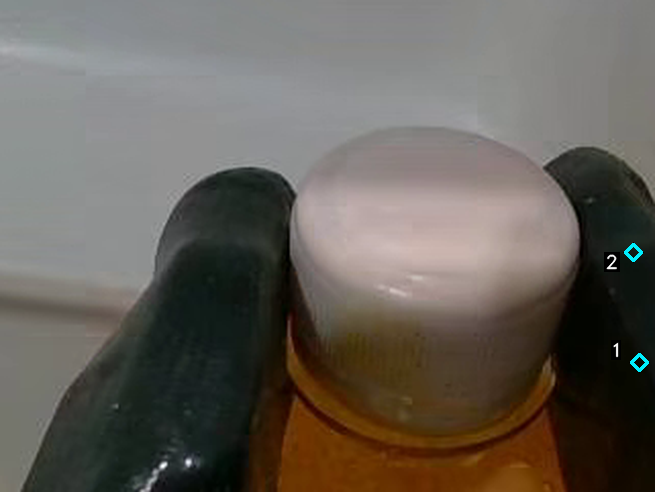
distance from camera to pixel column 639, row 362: 3 in
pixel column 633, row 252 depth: 3 in
